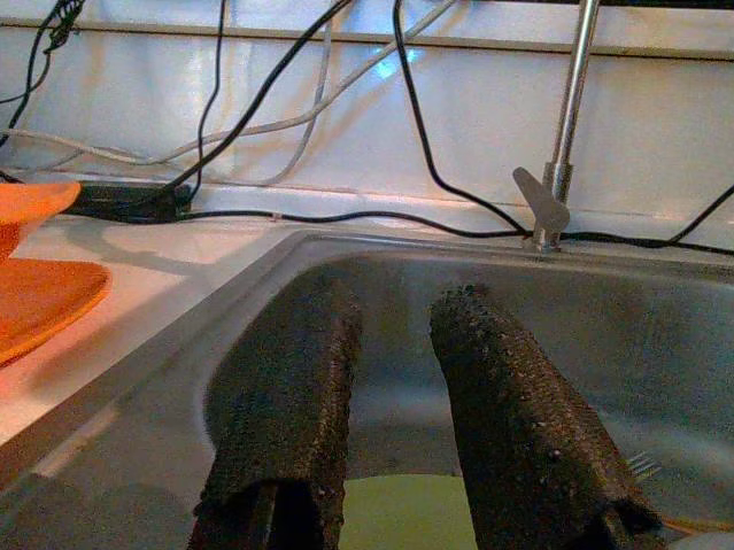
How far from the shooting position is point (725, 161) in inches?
19.05

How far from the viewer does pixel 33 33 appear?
51.6 centimetres

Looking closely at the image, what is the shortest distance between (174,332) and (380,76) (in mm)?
359

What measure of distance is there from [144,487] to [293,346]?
9.9cm

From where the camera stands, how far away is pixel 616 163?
50.0 cm

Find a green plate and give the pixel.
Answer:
[402,510]

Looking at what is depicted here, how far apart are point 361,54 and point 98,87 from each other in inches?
12.15

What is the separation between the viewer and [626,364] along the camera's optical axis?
455 mm

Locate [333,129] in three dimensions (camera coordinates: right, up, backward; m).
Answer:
(-0.037, 0.162, -0.509)

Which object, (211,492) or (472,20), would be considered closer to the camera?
(211,492)

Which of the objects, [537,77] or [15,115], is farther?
[15,115]

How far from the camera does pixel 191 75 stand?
19.97 inches

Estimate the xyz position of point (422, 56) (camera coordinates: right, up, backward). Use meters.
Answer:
(0.058, 0.229, -0.478)

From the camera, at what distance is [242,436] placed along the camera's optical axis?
6.2 cm

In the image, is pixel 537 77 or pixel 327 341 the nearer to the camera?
pixel 327 341

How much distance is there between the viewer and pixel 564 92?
43.6 cm

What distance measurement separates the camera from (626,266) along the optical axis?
1.453ft

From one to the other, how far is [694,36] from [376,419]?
47.8 centimetres
